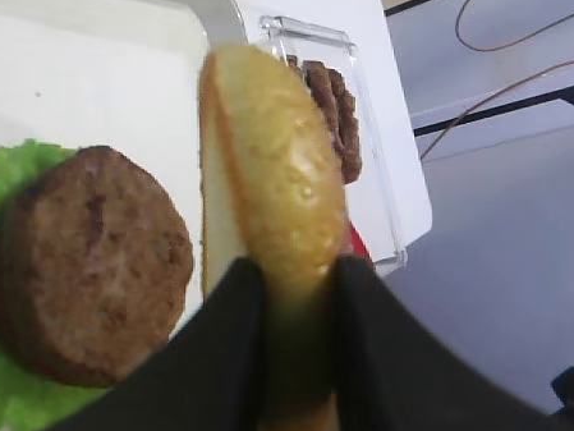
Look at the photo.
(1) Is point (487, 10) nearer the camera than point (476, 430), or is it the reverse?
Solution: point (476, 430)
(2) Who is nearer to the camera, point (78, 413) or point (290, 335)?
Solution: point (78, 413)
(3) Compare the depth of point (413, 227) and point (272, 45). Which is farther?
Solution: point (413, 227)
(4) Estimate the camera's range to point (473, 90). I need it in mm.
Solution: about 1368 mm
